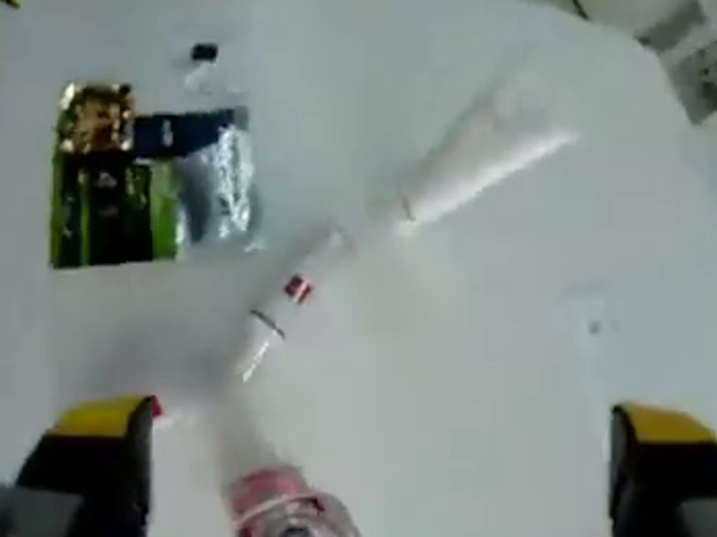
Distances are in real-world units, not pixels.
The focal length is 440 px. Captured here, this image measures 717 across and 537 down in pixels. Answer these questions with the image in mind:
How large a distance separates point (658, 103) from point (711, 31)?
2.440 metres

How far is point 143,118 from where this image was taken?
0.945 ft

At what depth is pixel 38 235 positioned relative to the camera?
24.3cm

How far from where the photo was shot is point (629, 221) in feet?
1.594

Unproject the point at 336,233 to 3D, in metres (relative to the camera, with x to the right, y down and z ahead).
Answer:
(-0.016, -0.026, 0.319)

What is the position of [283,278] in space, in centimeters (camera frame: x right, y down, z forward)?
(-5.4, 0.8, 30.6)

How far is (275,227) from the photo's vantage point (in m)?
0.313

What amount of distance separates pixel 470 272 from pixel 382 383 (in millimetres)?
126

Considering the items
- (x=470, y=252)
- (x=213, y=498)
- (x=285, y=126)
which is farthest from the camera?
(x=470, y=252)

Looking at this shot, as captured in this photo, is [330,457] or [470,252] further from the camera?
[470,252]

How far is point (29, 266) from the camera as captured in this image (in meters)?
0.237

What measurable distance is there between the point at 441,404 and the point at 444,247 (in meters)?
0.131

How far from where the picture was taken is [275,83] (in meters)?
0.339

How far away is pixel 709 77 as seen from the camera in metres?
2.656

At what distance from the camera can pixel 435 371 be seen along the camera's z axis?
33.3 cm

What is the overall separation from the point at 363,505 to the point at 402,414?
0.077 meters

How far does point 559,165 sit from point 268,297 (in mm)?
365

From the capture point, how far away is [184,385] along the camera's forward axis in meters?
0.263

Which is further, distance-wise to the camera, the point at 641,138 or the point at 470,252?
the point at 641,138

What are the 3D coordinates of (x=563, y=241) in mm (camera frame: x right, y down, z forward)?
(218, -25, 423)

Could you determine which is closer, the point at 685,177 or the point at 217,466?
the point at 217,466

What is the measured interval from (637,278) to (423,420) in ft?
1.144

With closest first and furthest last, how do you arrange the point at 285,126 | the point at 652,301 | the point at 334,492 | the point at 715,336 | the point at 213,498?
the point at 213,498 → the point at 334,492 → the point at 285,126 → the point at 652,301 → the point at 715,336
